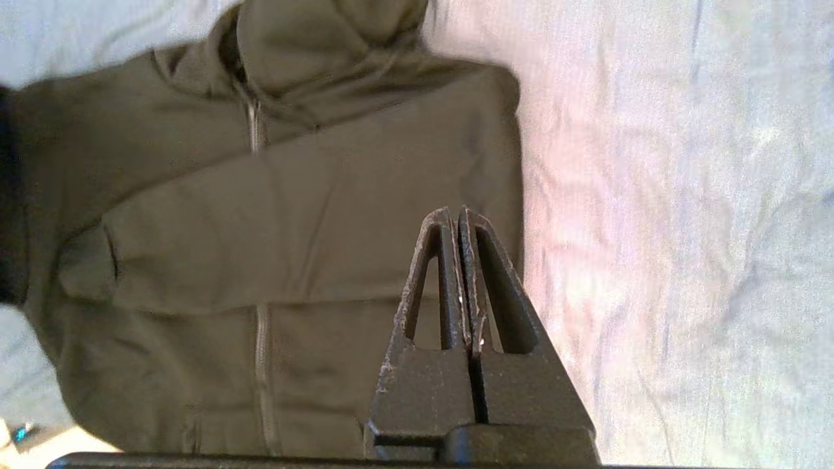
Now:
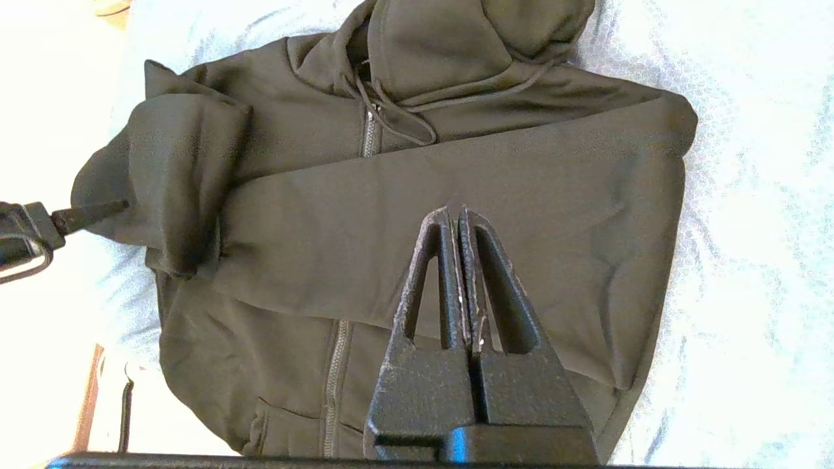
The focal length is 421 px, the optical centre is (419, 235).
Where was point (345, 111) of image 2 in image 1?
[226, 113]
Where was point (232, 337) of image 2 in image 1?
[146, 353]
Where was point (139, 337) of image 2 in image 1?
[28, 387]
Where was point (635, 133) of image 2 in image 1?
[476, 97]
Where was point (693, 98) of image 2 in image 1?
[514, 66]
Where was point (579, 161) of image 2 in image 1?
[439, 126]
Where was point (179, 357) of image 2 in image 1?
[85, 391]
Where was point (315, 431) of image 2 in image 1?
[251, 420]
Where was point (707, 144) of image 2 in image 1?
[530, 101]
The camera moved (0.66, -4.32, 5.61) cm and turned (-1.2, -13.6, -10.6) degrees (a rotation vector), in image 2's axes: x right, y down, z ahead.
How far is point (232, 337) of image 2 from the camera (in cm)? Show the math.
Match in image 1: (146, 353)
Lens distortion: small
Without the rotation = (146, 353) rotated by (1.2, 13.6, 10.6) degrees = (258, 293)
Disparity in y = 293 - 337 = -44 px
Pixels from centre = 293 - 235 = 58 px
Depth = (focal length * move down - pixels from centre * move ahead) / disparity = (421 * (-4.32) - 58 * 5.61) / (-44) = (-1818.72 - 325.38) / (-44) = -2144.1 / (-44) = 48.7 cm
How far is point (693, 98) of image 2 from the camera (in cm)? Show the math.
Match in image 1: (514, 66)
Lens distortion: small
Without the rotation = (514, 66) rotated by (1.2, 13.6, 10.6) degrees = (663, 71)
Disparity in x = 663 - 693 = -30 px
Pixels from centre = 663 - 419 = 244 px
Depth = (focal length * move right - pixels from centre * move ahead) / disparity = (421 * 0.66 - 244 * 5.61) / (-30) = (277.86 - 1368.84) / (-30) = -1090.98 / (-30) = 36.4 cm
